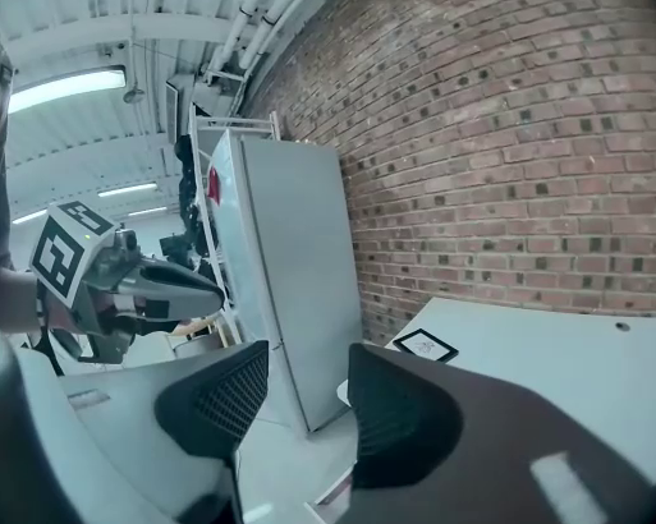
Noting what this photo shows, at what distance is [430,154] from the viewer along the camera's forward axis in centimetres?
62.9

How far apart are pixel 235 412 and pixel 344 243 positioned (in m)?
0.902

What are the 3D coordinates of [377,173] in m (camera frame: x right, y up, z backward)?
(0.233, 0.405, -0.822)

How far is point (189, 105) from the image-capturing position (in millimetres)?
1303

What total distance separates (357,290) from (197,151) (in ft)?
3.928

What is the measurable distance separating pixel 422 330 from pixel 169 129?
3019mm

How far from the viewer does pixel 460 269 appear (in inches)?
26.38

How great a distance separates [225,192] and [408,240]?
780 millimetres

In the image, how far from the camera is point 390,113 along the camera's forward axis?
0.674 metres

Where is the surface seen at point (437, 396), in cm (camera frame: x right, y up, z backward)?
(3.6, -4.4, -5.2)

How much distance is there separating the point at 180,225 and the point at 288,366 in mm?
6376

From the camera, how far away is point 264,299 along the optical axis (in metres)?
0.674

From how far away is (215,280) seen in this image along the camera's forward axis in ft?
3.510

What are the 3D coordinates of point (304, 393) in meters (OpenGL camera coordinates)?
(-0.102, -0.629, -0.824)

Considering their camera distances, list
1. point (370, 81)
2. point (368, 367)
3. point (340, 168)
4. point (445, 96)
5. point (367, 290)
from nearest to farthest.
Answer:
point (368, 367)
point (445, 96)
point (370, 81)
point (340, 168)
point (367, 290)

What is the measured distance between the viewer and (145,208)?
3941mm

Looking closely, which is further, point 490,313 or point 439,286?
point 439,286

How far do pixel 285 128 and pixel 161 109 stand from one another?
6.141 ft

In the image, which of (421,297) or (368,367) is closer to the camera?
(368,367)

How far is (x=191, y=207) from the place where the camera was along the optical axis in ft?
3.575

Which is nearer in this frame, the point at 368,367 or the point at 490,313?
the point at 368,367

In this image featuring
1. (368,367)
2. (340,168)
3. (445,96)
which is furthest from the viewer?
(340,168)

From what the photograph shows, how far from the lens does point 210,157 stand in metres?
0.925
